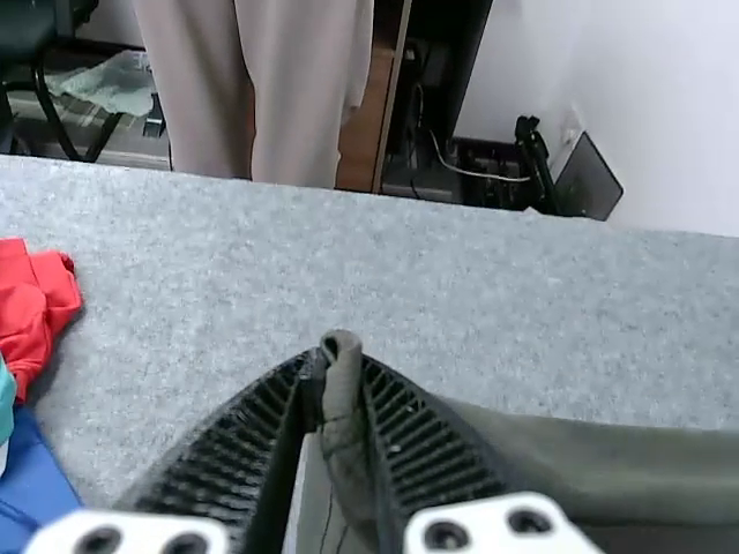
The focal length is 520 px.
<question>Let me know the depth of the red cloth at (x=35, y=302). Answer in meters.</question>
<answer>approx. 0.417 m</answer>
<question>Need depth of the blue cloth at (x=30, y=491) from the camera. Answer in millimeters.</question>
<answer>approx. 361 mm</answer>
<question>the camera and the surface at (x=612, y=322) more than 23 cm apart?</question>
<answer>yes</answer>
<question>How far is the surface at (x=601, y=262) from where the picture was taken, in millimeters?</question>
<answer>approx. 539 mm</answer>
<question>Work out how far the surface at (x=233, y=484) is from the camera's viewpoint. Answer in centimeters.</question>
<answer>approx. 8.5 cm</answer>
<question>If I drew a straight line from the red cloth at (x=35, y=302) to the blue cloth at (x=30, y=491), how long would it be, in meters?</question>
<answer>approx. 0.141 m</answer>
